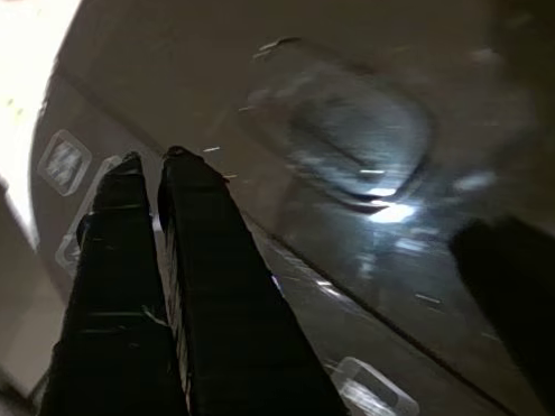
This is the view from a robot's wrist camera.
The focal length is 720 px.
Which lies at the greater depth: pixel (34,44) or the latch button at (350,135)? pixel (34,44)
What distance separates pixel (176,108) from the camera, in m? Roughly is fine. 0.24 m
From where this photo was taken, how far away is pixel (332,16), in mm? 219 mm
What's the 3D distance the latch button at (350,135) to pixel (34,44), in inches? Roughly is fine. 15 in
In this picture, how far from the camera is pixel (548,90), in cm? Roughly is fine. 19 cm
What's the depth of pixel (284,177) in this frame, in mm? 221 mm
